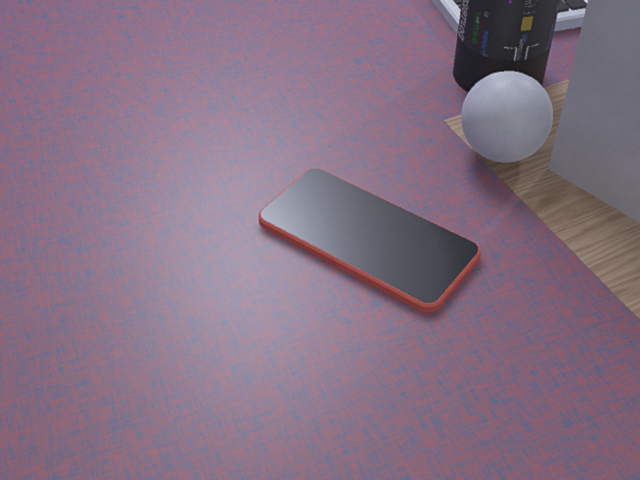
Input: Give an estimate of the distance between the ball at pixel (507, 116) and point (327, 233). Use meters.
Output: 0.153
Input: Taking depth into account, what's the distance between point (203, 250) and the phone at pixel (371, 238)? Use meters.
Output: 0.115
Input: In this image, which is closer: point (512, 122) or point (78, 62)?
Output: point (512, 122)
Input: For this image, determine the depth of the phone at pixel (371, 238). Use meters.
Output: 0.630
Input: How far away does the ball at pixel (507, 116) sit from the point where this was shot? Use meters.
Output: 0.652
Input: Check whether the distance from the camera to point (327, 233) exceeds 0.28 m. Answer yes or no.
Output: yes
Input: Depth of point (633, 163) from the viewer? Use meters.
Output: 0.631
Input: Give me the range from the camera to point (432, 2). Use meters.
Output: 0.862
